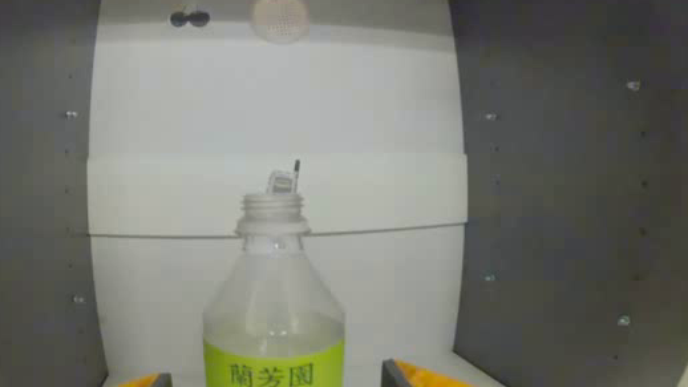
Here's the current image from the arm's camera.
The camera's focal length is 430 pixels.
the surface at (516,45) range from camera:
345 millimeters.
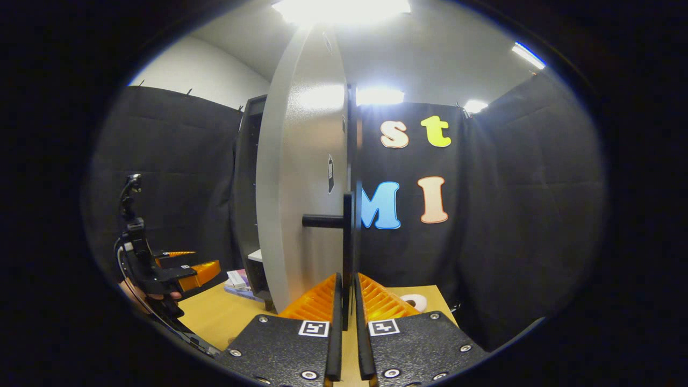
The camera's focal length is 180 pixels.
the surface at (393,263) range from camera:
859 millimeters.
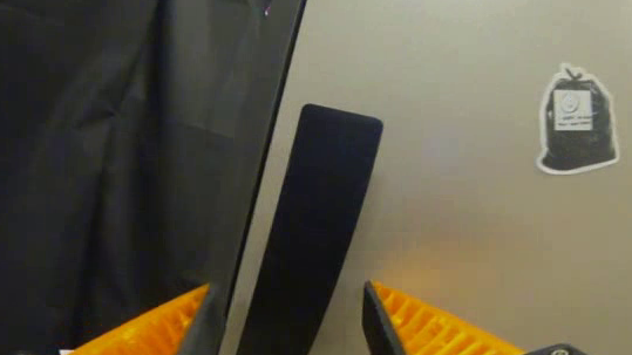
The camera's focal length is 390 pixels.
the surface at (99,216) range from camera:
799 millimeters.
